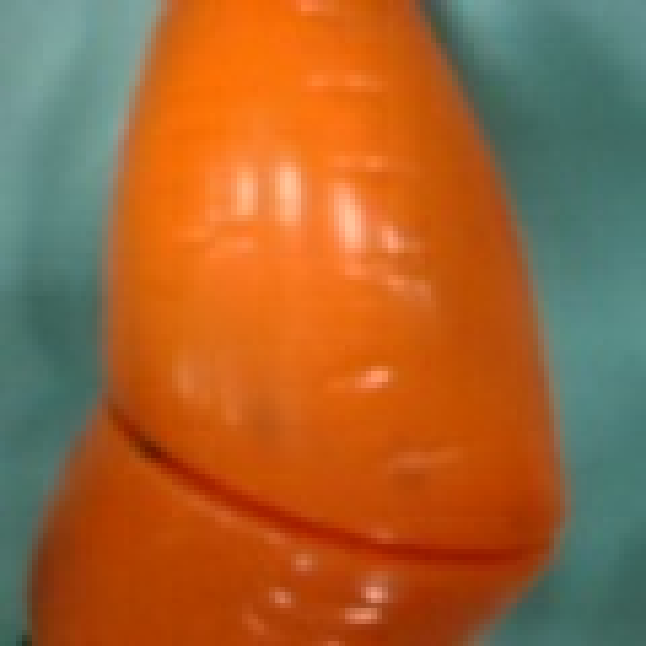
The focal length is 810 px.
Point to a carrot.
[325, 352]

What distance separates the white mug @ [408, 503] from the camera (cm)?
I can't answer that: there isn't a white mug in the photo.

